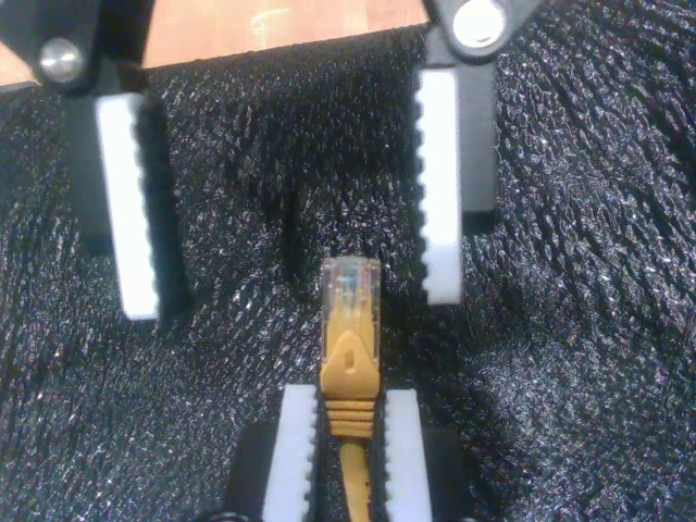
The photo places point (536, 452) at a depth of 36.8 cm.
The photo places point (477, 295) at a depth of 39.2 cm.
The photo places point (386, 74) at a depth of 43.2 cm.
The photo places point (310, 331) at a depth of 40.1 cm.
